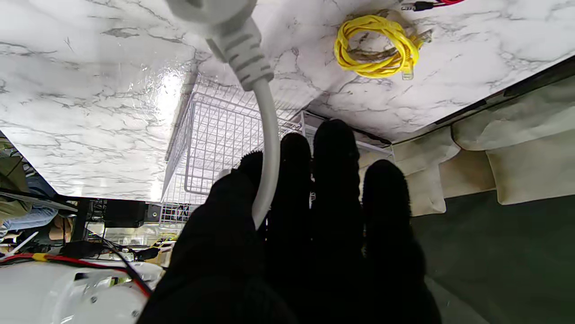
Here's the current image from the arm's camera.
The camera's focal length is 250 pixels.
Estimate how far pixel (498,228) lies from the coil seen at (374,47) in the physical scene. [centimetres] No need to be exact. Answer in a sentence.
Pixel (498,228) lies at a distance from the coil seen at (374,47) of about 57 centimetres.
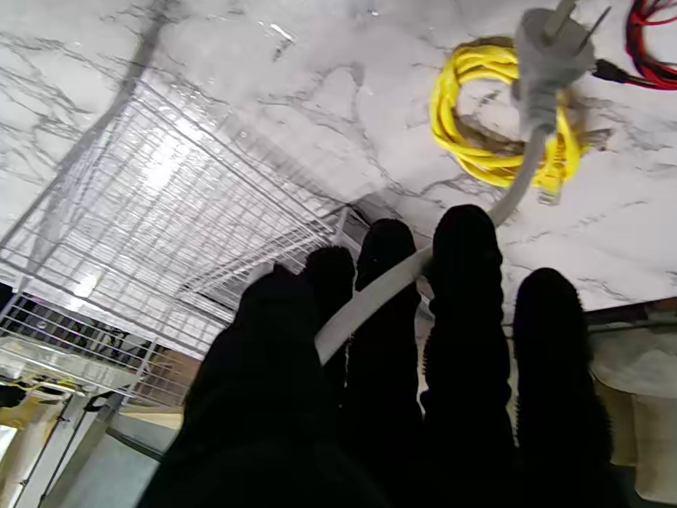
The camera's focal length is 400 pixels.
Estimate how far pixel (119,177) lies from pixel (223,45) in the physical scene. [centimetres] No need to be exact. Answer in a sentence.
Pixel (119,177) lies at a distance from pixel (223,45) of about 21 centimetres.
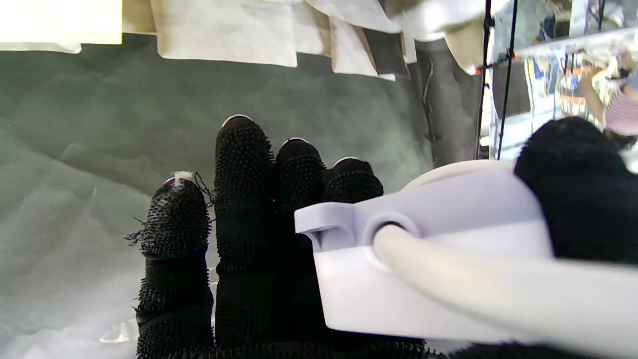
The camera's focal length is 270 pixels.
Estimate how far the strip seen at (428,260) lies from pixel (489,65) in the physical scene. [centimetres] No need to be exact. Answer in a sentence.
The strip seen at (428,260) lies at a distance from pixel (489,65) of about 137 centimetres.
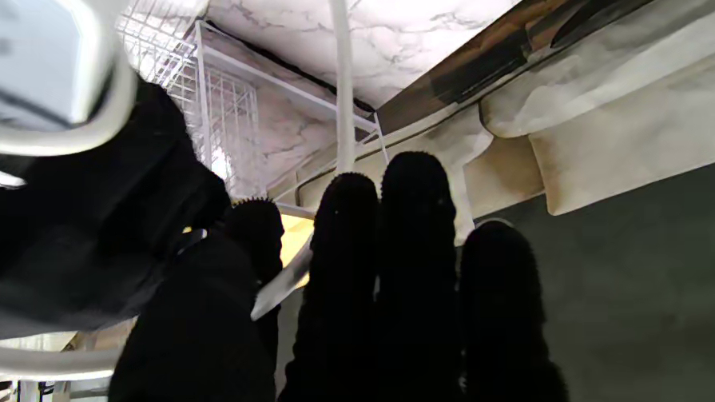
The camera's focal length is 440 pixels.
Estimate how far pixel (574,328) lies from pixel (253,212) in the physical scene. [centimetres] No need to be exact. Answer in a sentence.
Pixel (574,328) lies at a distance from pixel (253,212) of about 61 centimetres.
